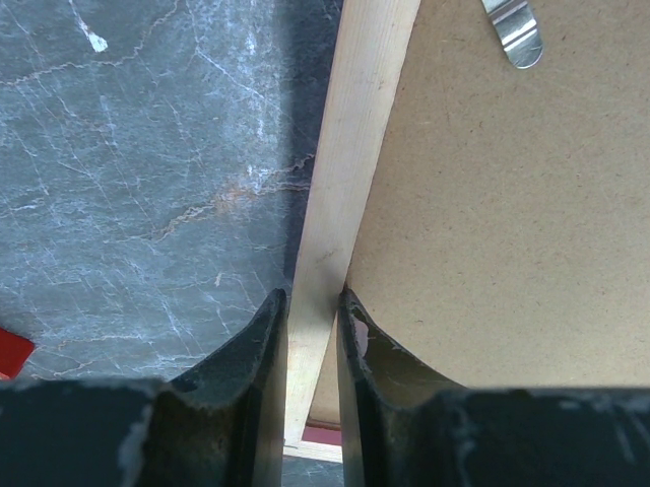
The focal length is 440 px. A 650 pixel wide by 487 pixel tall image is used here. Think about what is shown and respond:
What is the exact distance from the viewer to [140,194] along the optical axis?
14.1cm

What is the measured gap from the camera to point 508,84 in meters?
0.108

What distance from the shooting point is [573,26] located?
100 millimetres

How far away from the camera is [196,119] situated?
12.5 cm

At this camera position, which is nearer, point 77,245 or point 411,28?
point 411,28

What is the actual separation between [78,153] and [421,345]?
13.6 cm

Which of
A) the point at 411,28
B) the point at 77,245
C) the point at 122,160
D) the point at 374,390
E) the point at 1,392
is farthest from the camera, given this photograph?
the point at 77,245

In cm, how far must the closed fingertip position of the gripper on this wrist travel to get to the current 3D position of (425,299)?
3.9

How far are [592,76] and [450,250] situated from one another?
0.060 meters

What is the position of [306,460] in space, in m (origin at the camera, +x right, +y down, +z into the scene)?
(-0.010, 0.120, 0.241)

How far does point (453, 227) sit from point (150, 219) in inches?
3.90

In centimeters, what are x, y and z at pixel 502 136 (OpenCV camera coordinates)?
(4.7, -2.8, 11.6)

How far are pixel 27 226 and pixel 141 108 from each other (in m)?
0.068

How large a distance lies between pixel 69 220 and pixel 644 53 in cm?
17.3

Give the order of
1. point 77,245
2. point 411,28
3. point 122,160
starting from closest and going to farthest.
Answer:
point 411,28
point 122,160
point 77,245

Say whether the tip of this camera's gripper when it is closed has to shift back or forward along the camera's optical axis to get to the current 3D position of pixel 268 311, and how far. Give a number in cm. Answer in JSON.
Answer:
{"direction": "back", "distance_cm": 3.1}

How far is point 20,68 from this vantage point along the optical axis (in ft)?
0.388

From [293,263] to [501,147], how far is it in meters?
0.077

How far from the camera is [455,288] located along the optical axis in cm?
15.0

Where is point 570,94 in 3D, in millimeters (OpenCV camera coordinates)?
(61, -37, 109)

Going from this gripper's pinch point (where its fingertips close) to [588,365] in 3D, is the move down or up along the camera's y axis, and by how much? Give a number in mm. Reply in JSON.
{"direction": "down", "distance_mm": 29}

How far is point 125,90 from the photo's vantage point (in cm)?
12.1

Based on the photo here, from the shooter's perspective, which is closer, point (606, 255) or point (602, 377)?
point (606, 255)

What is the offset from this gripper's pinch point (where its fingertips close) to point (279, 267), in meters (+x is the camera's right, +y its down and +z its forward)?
(-0.012, -0.011, 0.008)

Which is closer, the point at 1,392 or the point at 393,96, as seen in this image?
the point at 1,392

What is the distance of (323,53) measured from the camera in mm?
113

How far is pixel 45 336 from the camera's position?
0.617ft
